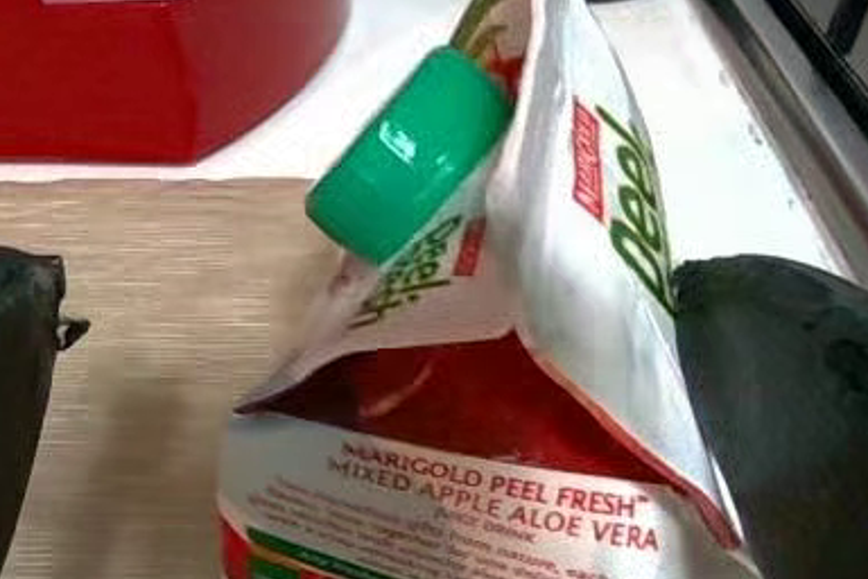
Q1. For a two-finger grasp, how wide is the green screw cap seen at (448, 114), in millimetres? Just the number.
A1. 13

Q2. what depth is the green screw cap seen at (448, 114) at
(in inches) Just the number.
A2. 4.4

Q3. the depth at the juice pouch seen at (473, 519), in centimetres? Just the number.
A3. 10.3

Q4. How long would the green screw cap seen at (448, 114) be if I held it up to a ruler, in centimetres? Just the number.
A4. 2.9

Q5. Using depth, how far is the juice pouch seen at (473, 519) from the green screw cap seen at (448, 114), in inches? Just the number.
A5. 1.9

